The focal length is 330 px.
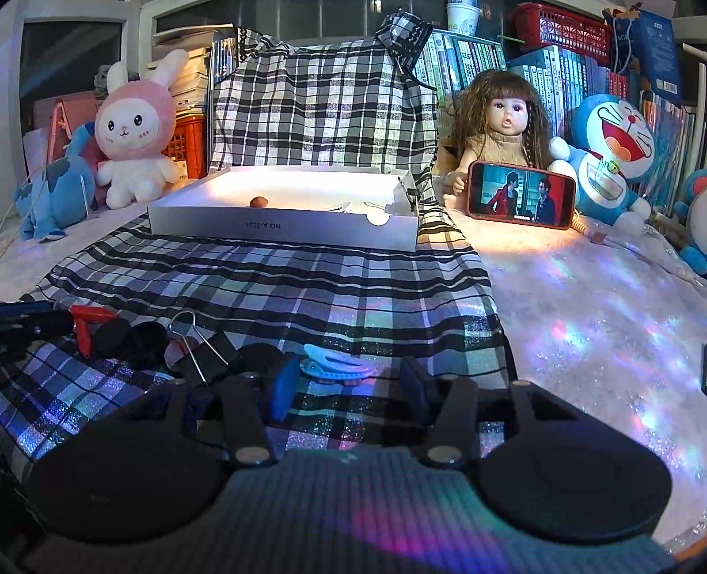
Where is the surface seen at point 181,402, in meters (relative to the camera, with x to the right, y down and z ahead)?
(-0.043, 0.031, 0.072)

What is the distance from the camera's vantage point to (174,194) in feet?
1.20

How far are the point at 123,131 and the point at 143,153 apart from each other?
60 millimetres

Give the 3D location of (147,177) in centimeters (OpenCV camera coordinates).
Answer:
(-36.2, -18.6, 48.8)

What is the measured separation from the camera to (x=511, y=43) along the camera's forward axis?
50.8 centimetres

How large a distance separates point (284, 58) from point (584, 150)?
21.23 inches

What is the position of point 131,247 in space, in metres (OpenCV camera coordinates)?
(-0.244, -0.037, 0.308)

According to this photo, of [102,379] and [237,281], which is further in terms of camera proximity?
[237,281]

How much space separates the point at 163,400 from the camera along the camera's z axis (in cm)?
7.4

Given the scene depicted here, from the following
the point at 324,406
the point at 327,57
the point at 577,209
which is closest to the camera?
the point at 324,406

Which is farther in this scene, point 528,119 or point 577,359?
point 528,119

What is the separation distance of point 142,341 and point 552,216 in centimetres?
48.5

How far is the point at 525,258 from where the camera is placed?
11.93 inches

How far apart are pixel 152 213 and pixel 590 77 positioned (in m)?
0.78

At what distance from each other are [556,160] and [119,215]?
2.236 ft

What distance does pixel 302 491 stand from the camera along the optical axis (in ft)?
0.15

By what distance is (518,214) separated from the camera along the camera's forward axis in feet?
1.32

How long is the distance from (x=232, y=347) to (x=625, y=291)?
34.4 cm

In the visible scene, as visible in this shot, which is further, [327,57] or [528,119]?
[327,57]

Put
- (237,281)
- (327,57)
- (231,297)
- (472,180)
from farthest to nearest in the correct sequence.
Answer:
(327,57) > (472,180) > (237,281) > (231,297)

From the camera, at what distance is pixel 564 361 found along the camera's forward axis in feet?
0.56

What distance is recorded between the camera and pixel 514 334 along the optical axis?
199 millimetres

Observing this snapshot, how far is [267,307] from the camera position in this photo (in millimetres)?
218
